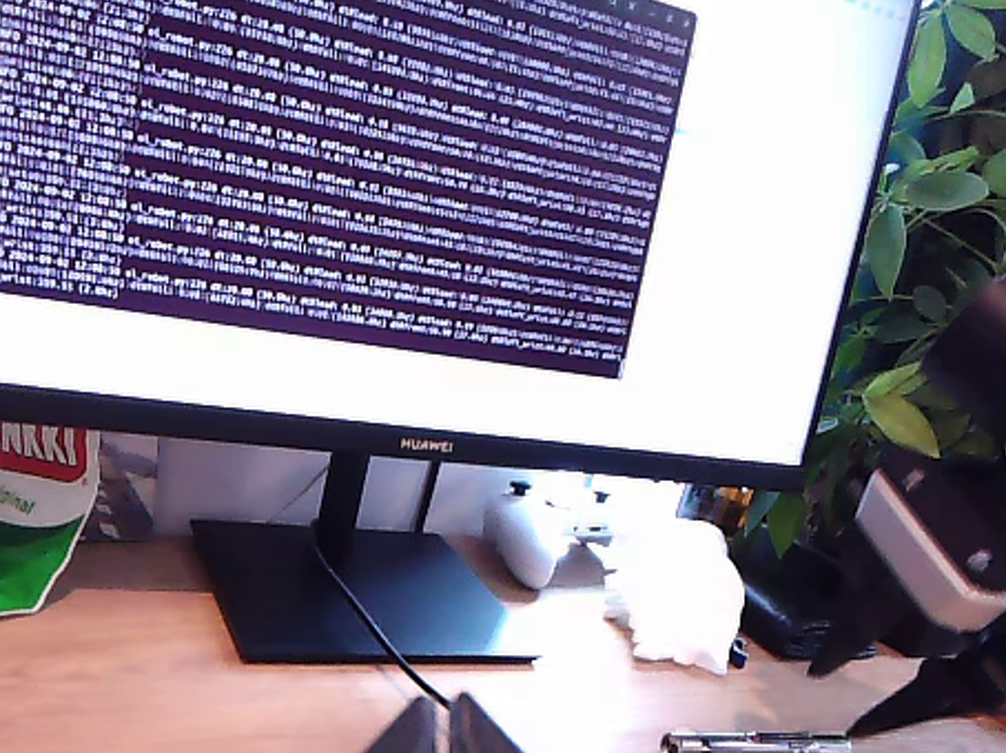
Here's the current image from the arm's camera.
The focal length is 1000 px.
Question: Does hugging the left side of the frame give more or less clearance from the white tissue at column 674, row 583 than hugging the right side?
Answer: More

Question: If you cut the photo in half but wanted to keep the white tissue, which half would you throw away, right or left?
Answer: Left

